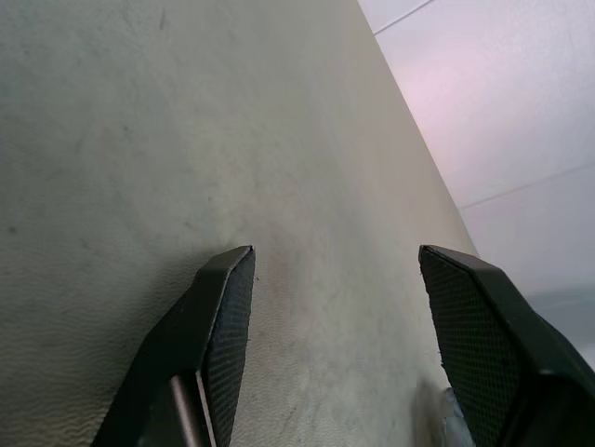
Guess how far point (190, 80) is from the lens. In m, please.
About 0.123 metres.
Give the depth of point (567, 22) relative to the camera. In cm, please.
About 50.0 centimetres.
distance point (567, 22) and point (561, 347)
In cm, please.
About 62.7 centimetres.
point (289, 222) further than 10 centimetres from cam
Yes.
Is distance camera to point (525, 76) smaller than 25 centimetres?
No.
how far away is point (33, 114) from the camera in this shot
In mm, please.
About 75 millimetres.
